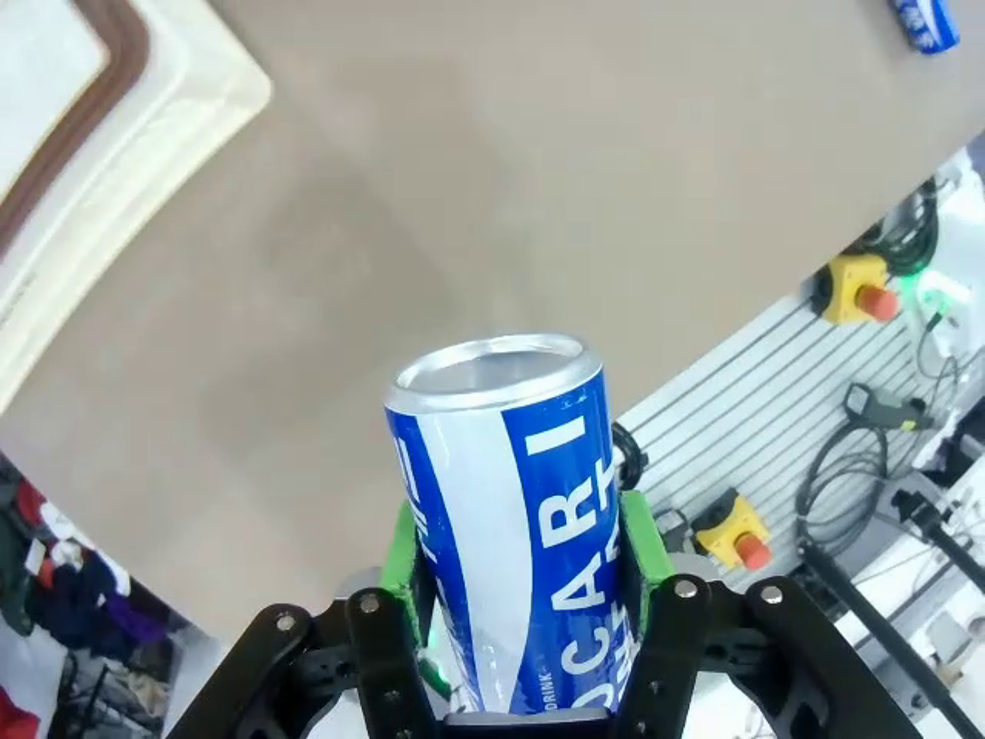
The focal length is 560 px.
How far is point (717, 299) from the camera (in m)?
0.430
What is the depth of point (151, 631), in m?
1.256
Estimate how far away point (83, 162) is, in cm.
15.9
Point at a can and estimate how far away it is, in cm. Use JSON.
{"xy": [508, 447], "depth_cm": 10.4}
